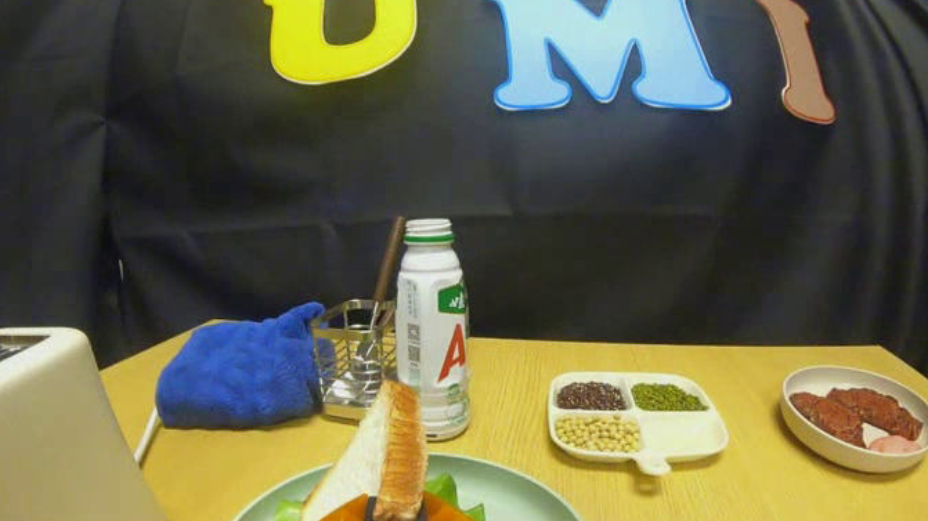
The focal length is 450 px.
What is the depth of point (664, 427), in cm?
33.6
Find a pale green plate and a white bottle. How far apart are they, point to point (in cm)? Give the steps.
Pale green plate: pixel (531, 512), depth: about 24.8 cm
White bottle: pixel (432, 325), depth: about 35.7 cm
Difference across the image: about 14.2 cm
Depth difference = 35.7 - 24.8 = 10.9 cm
Distance = sqrt(difference across the image^2 + depth difference^2) = sqrt(14.2^2 + 10.9^2) = 17.9 cm
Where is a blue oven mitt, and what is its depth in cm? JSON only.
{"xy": [241, 371], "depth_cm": 42.1}
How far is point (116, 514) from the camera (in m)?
0.19
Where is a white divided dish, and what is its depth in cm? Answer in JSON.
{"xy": [638, 418], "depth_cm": 35.5}
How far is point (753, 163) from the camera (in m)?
0.47
